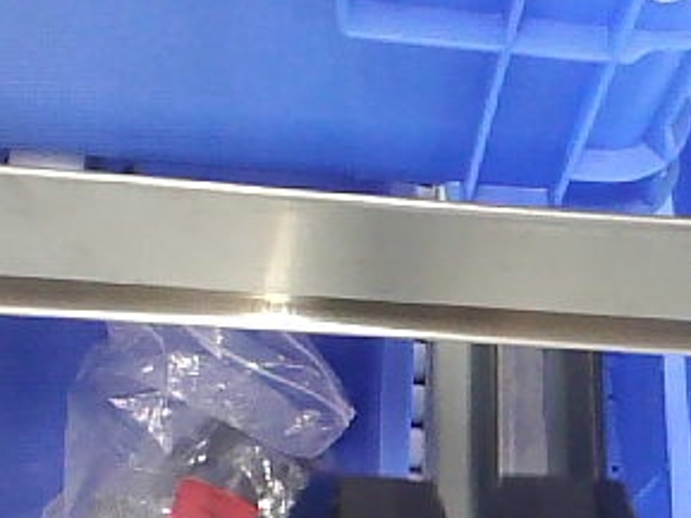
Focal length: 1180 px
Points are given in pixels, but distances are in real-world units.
Prompt: how far the spot at pixel x=567, y=223 from the spot at pixel x=5, y=108
Response: Around 15.9 centimeters

Prompt: Does the spot at pixel x=309, y=142 or the spot at pixel x=608, y=500 sit farther from the camera?
Response: The spot at pixel x=309, y=142

Prompt: Depth comparison between the spot at pixel x=462, y=5 and the spot at pixel x=606, y=304: which is farther?
Response: The spot at pixel x=606, y=304

Prompt: Tell me the distance between the camera and the spot at pixel x=567, y=223.
Response: Around 33.0 centimeters

Prompt: Distance from camera to the spot at pixel x=72, y=201: does it exceed 20 centimeters?
Response: Yes

